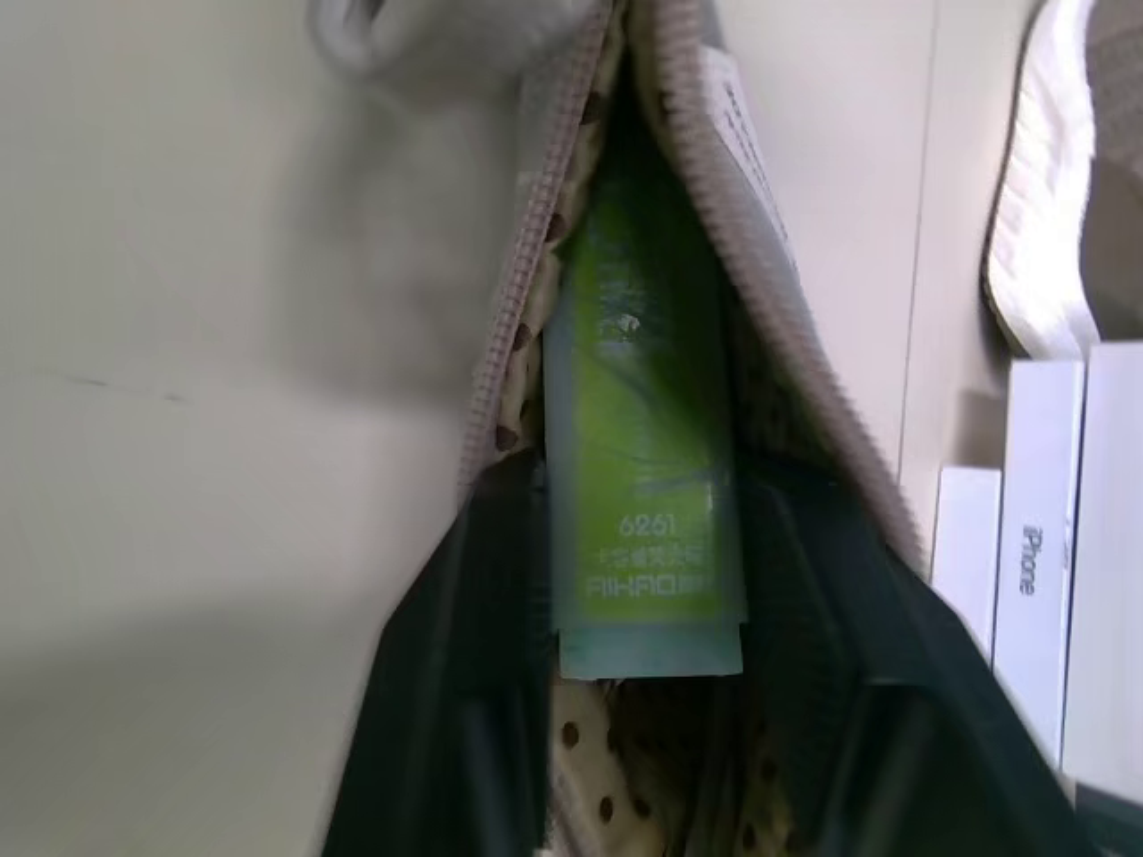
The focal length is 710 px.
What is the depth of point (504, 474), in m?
0.086
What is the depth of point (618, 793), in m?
0.097
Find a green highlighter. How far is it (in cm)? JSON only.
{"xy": [643, 466], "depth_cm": 8.8}
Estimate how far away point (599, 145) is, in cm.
8.4
